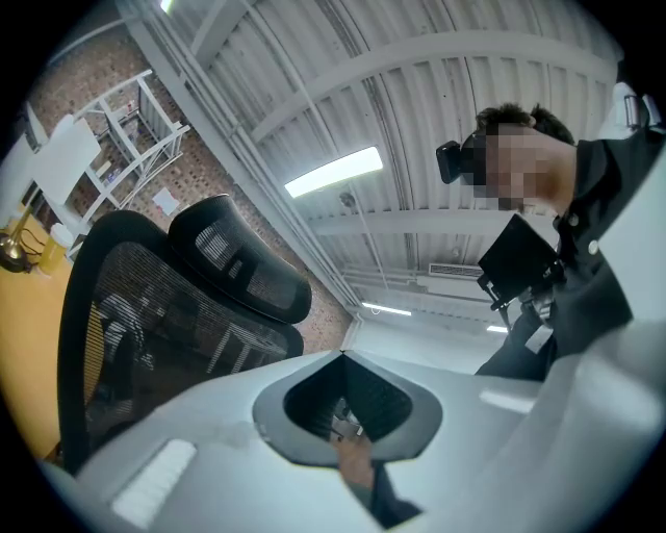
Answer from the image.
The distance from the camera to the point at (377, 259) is 2.426 m.
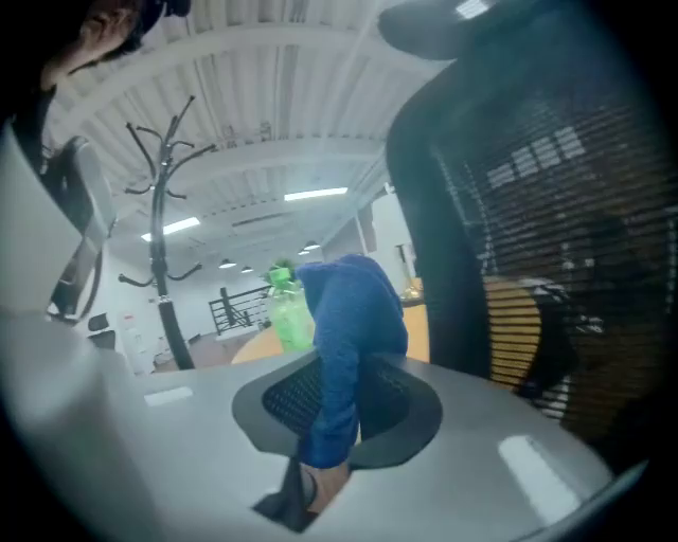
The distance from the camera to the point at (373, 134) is 2.237 m.
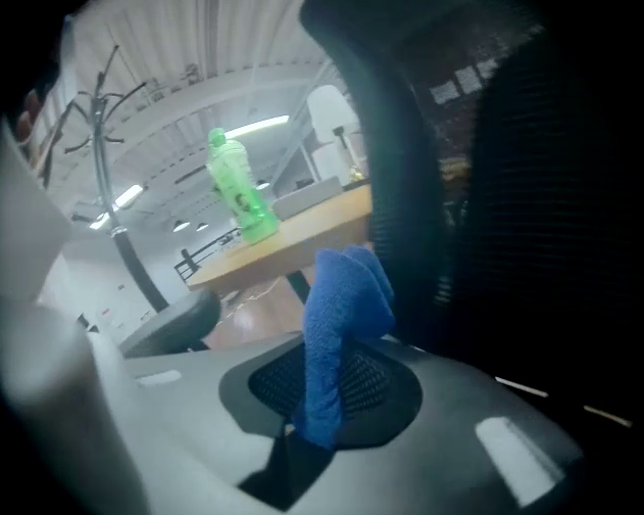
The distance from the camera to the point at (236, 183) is 0.213 m.
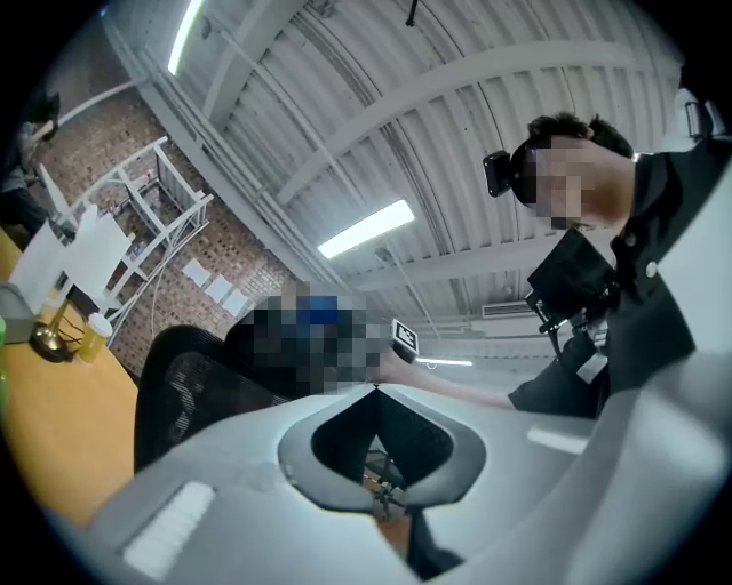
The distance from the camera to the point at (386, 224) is 1.364 m.
